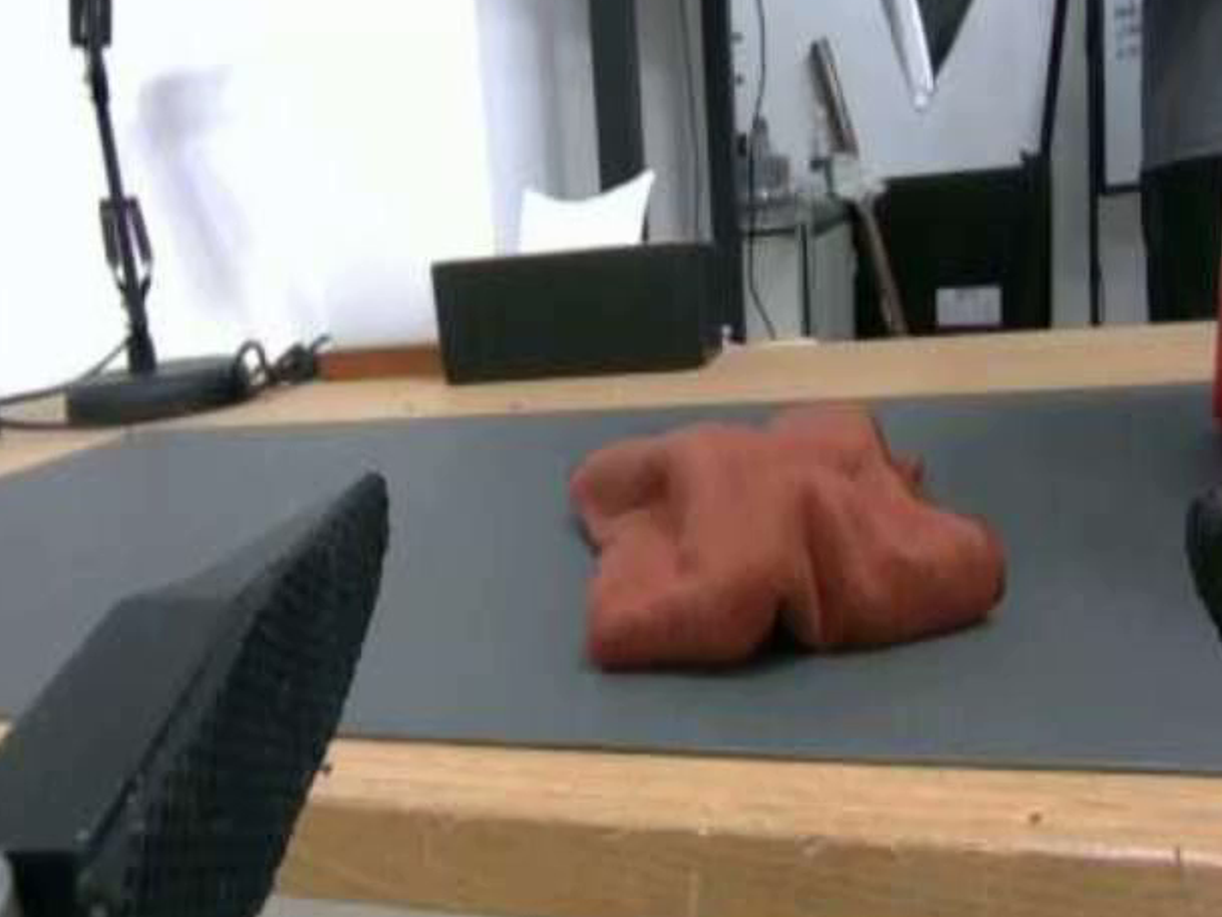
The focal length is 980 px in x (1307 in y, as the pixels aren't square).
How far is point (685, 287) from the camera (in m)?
0.781
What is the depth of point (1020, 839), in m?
0.205
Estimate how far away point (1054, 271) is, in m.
2.553
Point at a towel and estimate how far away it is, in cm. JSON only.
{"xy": [781, 534], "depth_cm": 28.6}
